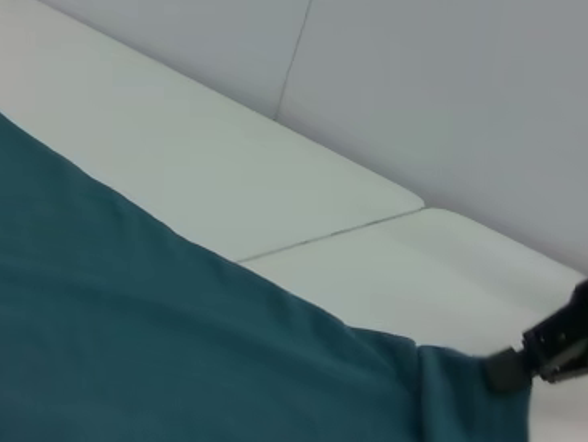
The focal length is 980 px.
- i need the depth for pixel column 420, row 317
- The depth is 26 inches.
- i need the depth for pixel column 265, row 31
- The depth is 39 inches.
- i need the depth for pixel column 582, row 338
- The depth is 20 inches.
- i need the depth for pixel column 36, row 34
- The depth is 39 inches.
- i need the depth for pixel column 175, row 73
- The depth is 40 inches.
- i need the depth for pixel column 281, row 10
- The depth is 38 inches.
